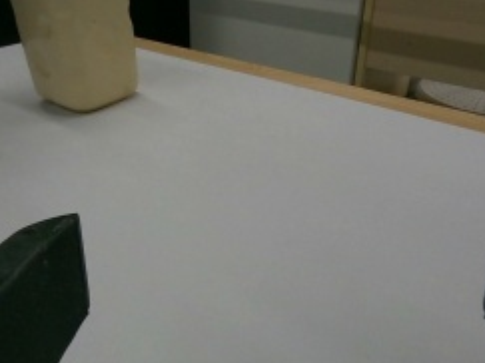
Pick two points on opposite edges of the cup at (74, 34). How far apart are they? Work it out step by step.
Real size ~ 10.1 cm
Edges: (23, 49), (130, 19)
Size in pixels = sqrt((130 - 23)**2 + (49 - 19)**2) = 111 px
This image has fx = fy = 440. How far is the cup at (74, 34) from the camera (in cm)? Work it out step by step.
Distance = focal length * real size / size in pixels = 440 * 10.1 / 111 = 40.0 cm
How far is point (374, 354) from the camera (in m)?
0.19
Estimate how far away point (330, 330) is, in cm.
19.9
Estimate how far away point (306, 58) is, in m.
1.62
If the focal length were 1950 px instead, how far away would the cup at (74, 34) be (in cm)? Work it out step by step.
Distance = focal length * real size / size in pixels = 1950 * 10.1 / 111 = 177.4 cm
